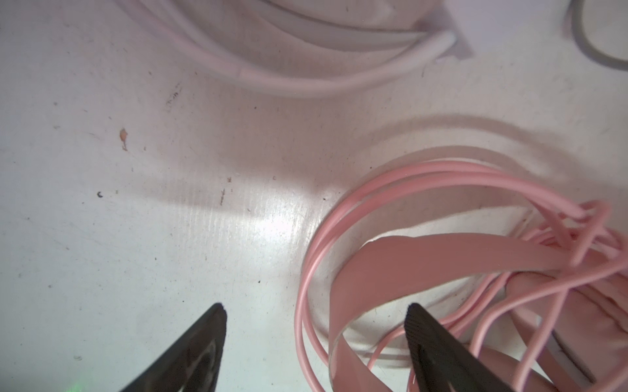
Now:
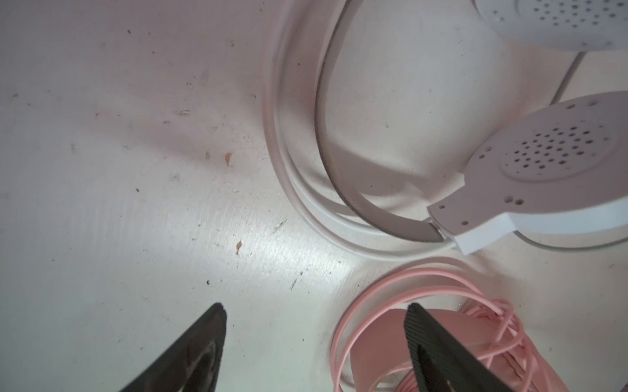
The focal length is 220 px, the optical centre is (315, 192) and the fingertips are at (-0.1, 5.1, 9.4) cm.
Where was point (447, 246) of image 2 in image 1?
[440, 38]
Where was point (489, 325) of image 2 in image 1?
[560, 250]
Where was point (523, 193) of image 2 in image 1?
out of view
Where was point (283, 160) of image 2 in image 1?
out of view
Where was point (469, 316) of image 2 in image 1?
[525, 241]
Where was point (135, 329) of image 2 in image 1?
[32, 261]
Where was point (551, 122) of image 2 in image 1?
out of view
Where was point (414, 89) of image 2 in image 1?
out of view
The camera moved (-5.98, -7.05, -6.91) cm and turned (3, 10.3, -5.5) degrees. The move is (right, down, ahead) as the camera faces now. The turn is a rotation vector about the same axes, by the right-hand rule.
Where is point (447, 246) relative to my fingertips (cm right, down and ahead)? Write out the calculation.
Same point in image 1: (440, 38)
Lens distortion: small
With the camera's turn undone = (440, 38) rotated by (-3, -10.3, 5.5) degrees = (401, 76)
Disparity in y = 76 − 246 = -170 px
Pixels from centre = 76 − 192 = -116 px
Depth = (focal length × move down − pixels from centre × move ahead) ÷ disparity = (220 × (-7.05) − (-116) × (-6.91)) ÷ (-170) = (-1551 − 801.56) ÷ (-170) = -2352.56 ÷ (-170) = 13.8 cm
Right of the camera ≈ 8.3 cm
Down from the camera ≈ 3.2 cm
Offset = (right, down, depth) − fingertips = (8.3, 3.2, 13.8) − (-0.1, 5.1, 9.4) = (8.4, -1.9, 4.4) cm
Would the fingertips close on that exact spot? no
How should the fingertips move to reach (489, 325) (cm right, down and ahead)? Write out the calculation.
Same point in image 1: (560, 250)
Lens distortion: small, but non-square pixels can throw off triangulation
Depth by eye ≈ 20.7 cm
Right of the camera ≈ 16.4 cm
Down from the camera ≈ 11.7 cm
Offset = (right, down, depth) − fingertips = (16.4, 11.7, 20.7) − (-0.1, 5.1, 9.4) = (16.5, 6.6, 11.3) cm
Would the fingertips close on that exact spot? no
